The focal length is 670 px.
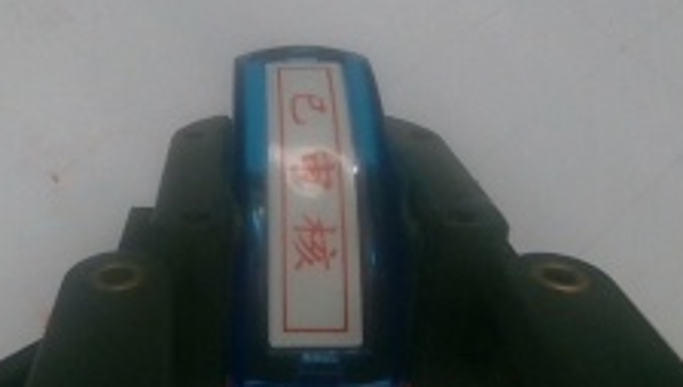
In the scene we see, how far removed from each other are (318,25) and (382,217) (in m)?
0.10

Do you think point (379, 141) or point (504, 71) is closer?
point (379, 141)

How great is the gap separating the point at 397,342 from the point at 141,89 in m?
0.10

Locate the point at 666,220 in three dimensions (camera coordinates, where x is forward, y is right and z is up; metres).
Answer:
(0.170, 0.076, -0.006)

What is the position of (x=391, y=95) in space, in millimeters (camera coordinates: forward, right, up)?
(174, 12, 25)

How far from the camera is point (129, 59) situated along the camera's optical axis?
16.6 cm

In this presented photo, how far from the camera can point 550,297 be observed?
73mm

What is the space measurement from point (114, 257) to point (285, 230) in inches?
0.95

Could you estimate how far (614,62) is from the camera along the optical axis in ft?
0.63

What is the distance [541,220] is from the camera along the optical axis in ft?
0.54

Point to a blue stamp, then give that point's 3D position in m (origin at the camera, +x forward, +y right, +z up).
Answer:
(312,233), at (0.089, -0.004, -0.005)

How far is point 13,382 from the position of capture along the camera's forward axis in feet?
0.21

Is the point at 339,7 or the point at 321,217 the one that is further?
the point at 339,7

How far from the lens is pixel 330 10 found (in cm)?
18.5

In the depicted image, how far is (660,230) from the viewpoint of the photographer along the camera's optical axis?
0.553ft

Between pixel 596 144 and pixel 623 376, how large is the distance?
124 millimetres

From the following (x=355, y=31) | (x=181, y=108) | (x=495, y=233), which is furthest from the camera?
(x=355, y=31)

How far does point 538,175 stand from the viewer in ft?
0.56
